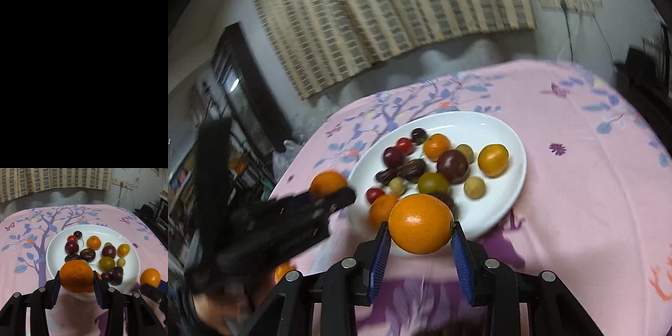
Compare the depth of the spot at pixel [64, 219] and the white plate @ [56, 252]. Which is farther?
spot at pixel [64, 219]

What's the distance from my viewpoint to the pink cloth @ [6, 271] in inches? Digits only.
6.7

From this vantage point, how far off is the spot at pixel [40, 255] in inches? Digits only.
9.2

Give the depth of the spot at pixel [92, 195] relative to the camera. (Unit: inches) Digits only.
32.9

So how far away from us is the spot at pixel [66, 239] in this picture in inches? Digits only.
10.0

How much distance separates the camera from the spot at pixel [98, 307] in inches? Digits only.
6.2

